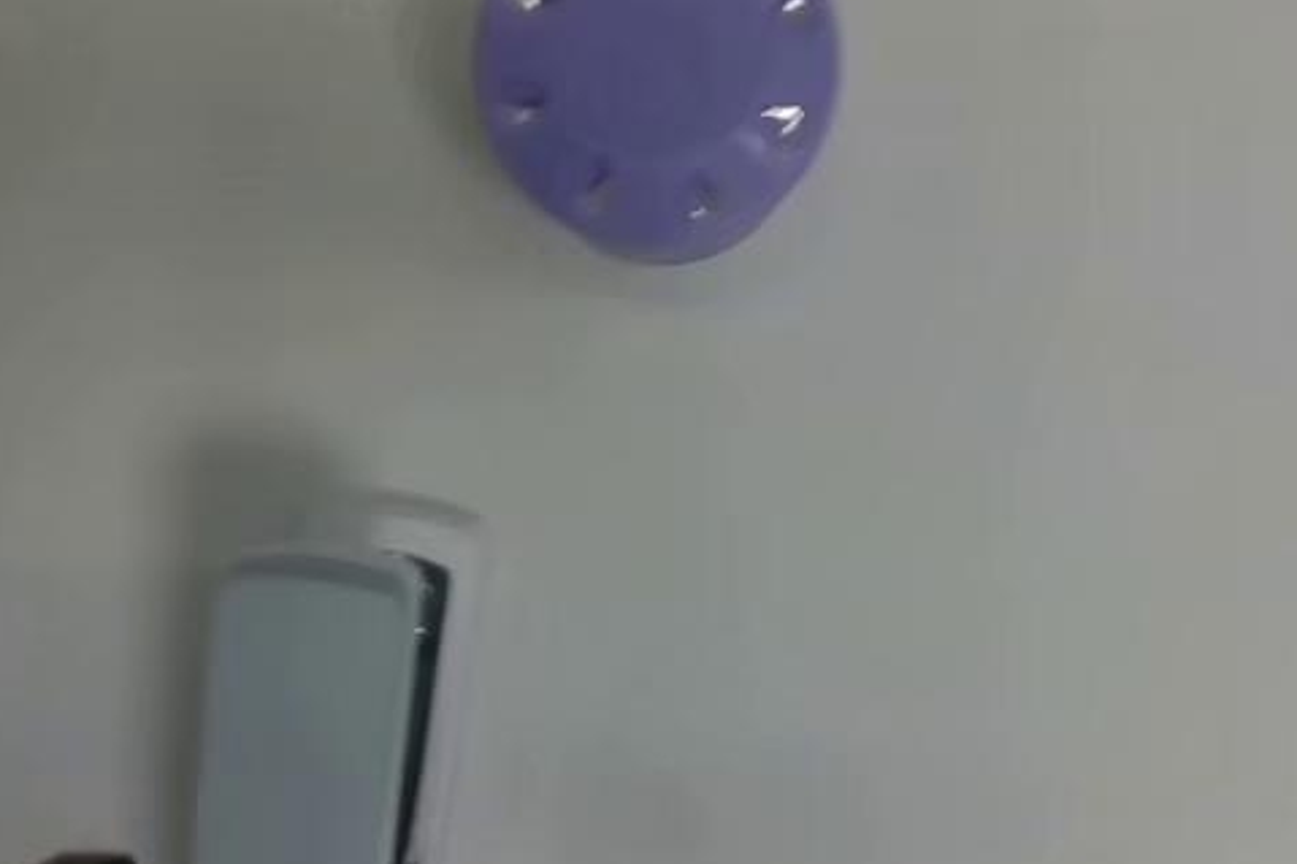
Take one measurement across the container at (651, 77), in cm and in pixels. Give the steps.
Real span ~ 7.4 cm
Opposite edges: (475, 86), (838, 86)
Apparent span = 838 - 475 = 363 px
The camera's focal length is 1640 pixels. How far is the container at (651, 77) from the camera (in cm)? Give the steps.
Distance = focal length * real span / apparent span = 1640 * 7.4 / 363 = 33.4 cm
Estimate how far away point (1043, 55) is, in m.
0.402
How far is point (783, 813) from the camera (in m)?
0.398
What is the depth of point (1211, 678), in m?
0.406
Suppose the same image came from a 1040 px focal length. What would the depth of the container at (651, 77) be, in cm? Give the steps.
Distance = focal length * real span / apparent span = 1040 * 7.4 / 363 = 21.2 cm
